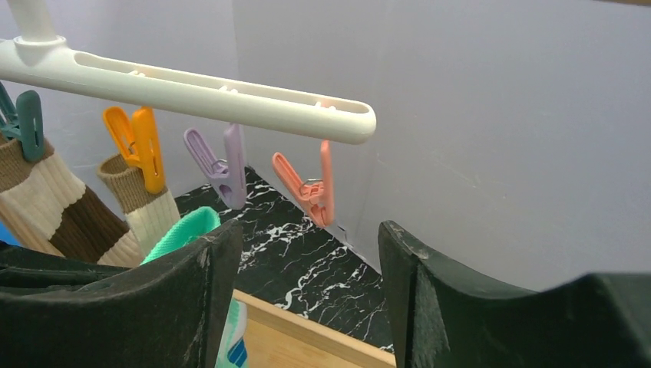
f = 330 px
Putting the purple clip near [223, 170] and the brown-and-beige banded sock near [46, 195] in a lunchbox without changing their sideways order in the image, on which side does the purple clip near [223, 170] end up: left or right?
Right.
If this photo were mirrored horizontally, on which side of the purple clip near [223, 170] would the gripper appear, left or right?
Left.
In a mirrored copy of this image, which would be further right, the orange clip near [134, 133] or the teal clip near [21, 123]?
The teal clip.
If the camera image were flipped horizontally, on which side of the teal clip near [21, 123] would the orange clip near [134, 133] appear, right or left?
Left.
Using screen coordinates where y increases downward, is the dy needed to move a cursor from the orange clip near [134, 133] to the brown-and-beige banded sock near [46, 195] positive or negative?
Positive.
